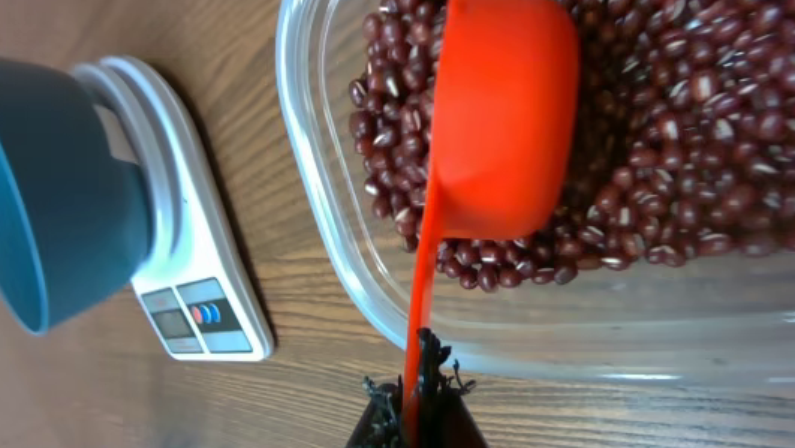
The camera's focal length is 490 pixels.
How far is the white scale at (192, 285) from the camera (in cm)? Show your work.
Real span ≈ 21.2 cm
Edge pixels: (109, 57), (221, 361)
Span in pixels = √((221 − 109)² + (361 − 57)²) = 324 px
Depth = focal length × real span ÷ span in pixels = 490 × 21.2 ÷ 324 = 32.1 cm
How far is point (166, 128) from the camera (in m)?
0.289
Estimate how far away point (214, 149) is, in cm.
30.6
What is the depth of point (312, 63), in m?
0.133
